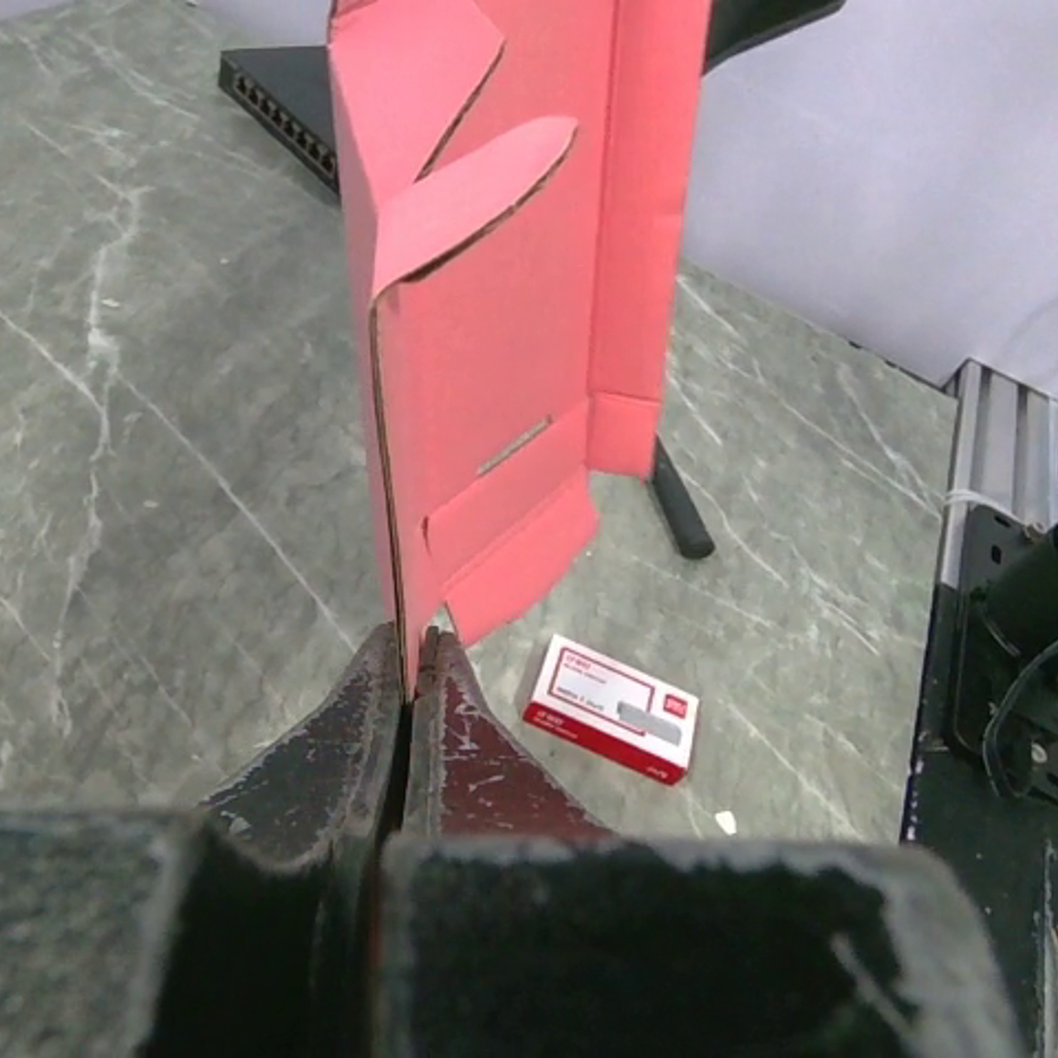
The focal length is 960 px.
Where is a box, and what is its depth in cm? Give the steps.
Location: (602, 704)
Edge pixels: (538, 676), (693, 745)
Span in pixels = sqrt((693 - 538)^2 + (745 - 676)^2) = 170 px
Actual span: about 6.9 cm
Distance from the camera = focal length * actual span / span in pixels = 960 * 6.9 / 170 = 39.0 cm
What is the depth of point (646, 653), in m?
0.432
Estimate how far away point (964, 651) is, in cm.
47.9
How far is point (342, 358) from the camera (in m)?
0.512
